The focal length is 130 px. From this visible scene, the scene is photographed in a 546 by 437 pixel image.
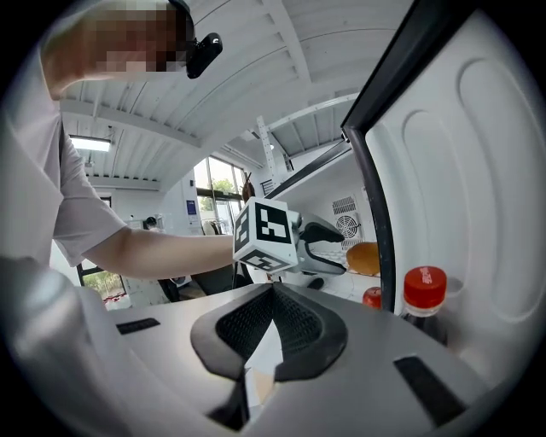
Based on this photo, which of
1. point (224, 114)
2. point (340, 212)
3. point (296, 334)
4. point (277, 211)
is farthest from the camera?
point (224, 114)

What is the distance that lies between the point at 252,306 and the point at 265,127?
3.459 ft

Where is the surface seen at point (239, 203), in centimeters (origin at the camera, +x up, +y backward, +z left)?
(69.3, -557.0, 153.0)

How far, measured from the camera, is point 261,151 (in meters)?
5.41

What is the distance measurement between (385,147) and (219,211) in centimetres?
490.1

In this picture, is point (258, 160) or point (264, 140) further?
point (258, 160)

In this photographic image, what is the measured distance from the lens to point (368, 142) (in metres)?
0.10

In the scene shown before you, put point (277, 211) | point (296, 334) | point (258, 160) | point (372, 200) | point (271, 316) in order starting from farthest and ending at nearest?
point (258, 160)
point (277, 211)
point (372, 200)
point (271, 316)
point (296, 334)

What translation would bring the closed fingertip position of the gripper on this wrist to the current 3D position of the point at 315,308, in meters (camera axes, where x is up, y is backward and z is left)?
(0.001, 0.041, -0.031)

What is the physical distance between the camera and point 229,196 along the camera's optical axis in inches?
197.41

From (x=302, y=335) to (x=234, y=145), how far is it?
547.0 cm

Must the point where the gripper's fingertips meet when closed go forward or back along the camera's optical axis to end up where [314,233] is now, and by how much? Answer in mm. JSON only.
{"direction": "forward", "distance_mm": 134}

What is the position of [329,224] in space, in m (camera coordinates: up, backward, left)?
(-0.011, -0.244, -0.110)

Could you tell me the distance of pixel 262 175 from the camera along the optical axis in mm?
6512

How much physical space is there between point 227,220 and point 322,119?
4.56m

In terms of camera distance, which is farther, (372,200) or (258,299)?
(372,200)

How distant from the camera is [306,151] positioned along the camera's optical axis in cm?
127.2

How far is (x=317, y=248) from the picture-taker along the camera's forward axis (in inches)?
21.37

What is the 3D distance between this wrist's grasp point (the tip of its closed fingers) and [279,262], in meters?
0.05

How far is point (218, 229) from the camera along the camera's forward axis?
424.5 cm

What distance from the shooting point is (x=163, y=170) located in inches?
88.42

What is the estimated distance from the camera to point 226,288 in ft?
3.11

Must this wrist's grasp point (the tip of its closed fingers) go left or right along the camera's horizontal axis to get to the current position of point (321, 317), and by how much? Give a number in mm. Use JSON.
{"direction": "right", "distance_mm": 32}

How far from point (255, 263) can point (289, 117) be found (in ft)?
3.23

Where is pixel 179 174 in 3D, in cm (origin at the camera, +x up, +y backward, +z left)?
(95.3, -231.6, 200.9)

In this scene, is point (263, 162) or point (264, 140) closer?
point (264, 140)

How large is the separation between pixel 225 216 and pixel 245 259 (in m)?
4.90
